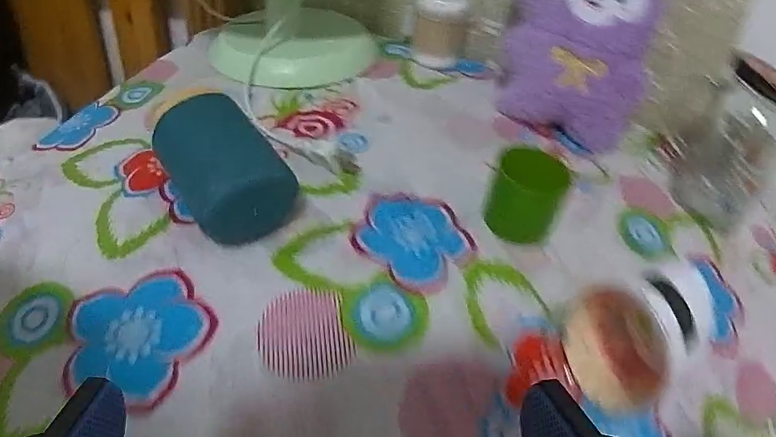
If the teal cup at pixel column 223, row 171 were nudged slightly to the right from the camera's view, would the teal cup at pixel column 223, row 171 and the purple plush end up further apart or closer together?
Closer together.
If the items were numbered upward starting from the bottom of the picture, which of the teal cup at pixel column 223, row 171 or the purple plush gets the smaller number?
The teal cup.
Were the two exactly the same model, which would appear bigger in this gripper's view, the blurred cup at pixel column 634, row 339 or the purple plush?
The blurred cup.
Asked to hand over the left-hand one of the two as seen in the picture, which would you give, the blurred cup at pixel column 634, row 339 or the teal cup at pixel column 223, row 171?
The teal cup.
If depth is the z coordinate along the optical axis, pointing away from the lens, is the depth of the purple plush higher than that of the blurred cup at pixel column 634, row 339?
Yes.
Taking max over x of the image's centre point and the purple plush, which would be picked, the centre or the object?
The object.
